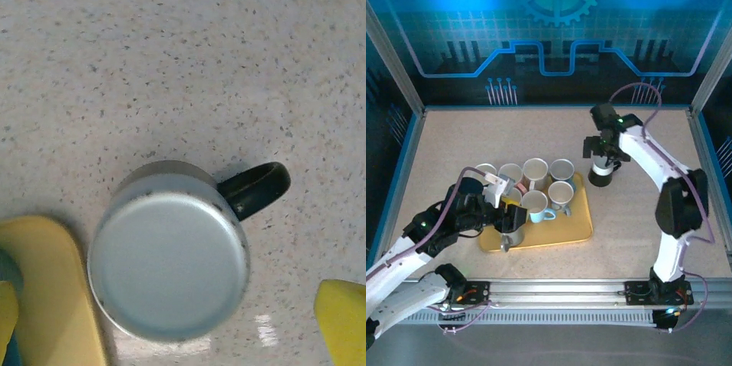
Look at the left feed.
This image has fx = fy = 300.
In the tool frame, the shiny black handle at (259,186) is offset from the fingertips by 5.0 centimeters to the right, 0.2 centimeters up and 7.3 centimeters forward.
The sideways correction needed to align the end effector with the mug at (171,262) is 0.3 centimeters to the right.
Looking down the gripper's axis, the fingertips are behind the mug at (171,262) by 2.8 centimeters.
